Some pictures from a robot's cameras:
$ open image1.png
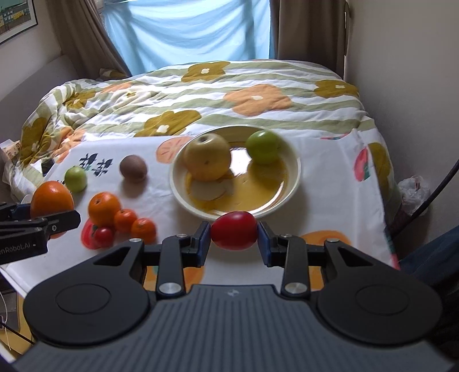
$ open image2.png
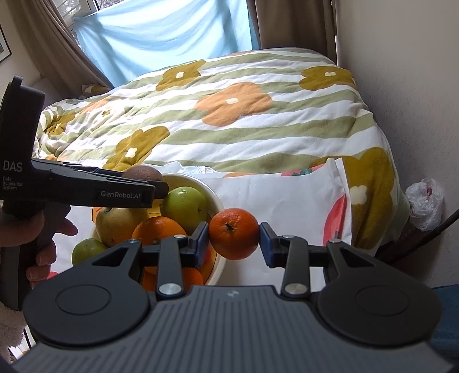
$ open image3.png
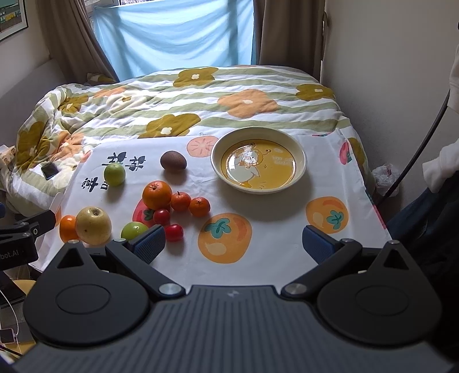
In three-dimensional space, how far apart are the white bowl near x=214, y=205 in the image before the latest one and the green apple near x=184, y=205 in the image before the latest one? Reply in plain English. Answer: It comes to 34 mm.
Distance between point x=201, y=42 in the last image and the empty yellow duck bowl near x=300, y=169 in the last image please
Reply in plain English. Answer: About 1498 mm.
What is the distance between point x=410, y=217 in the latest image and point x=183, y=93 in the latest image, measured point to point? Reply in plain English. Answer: approx 1153 mm
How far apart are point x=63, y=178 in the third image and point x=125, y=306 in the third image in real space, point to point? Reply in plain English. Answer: About 955 mm.
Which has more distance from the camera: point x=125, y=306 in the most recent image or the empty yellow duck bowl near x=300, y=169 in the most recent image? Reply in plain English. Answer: I think the empty yellow duck bowl near x=300, y=169 in the most recent image.
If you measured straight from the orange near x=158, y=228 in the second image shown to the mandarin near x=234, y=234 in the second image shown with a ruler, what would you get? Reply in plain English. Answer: They're about 80 mm apart.
